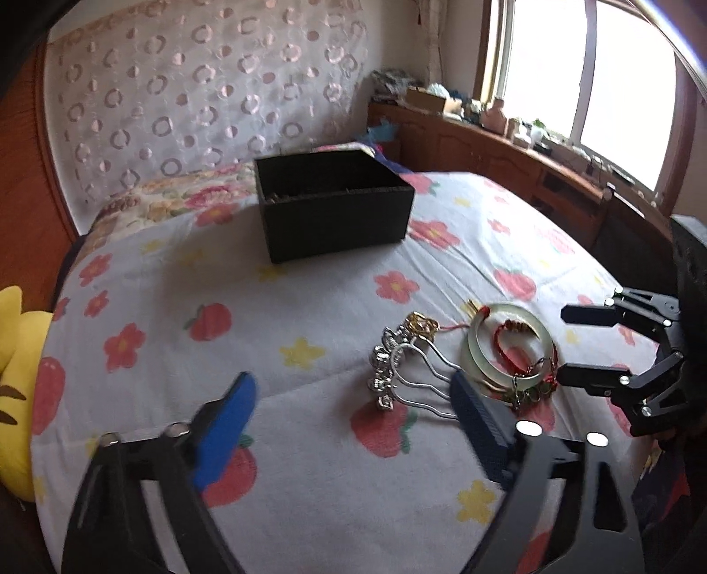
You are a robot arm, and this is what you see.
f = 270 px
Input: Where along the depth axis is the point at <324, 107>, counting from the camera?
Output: 65.8 in.
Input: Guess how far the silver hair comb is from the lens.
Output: 6.0 in.
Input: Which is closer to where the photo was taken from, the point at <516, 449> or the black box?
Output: The point at <516, 449>.
